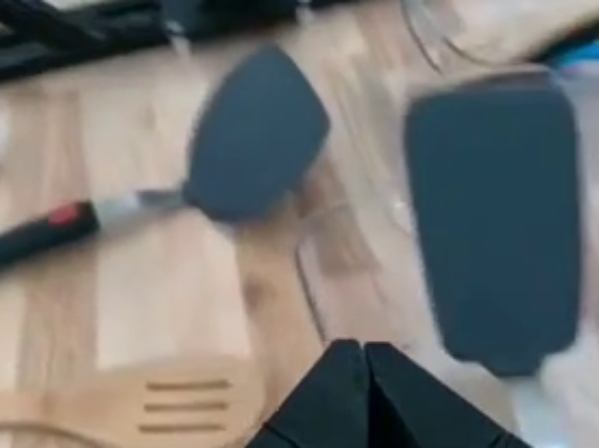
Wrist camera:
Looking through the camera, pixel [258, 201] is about 16.8 inches away.
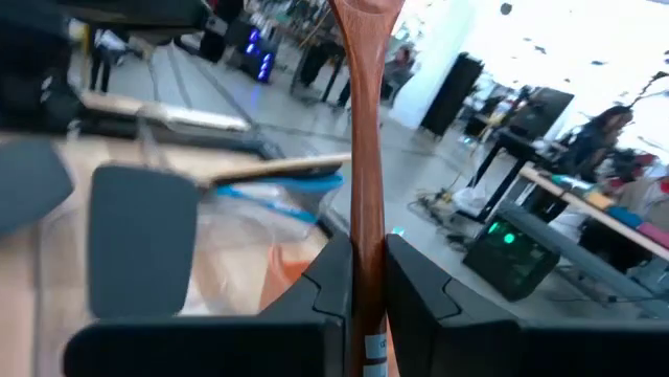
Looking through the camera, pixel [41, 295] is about 11.1 inches away.
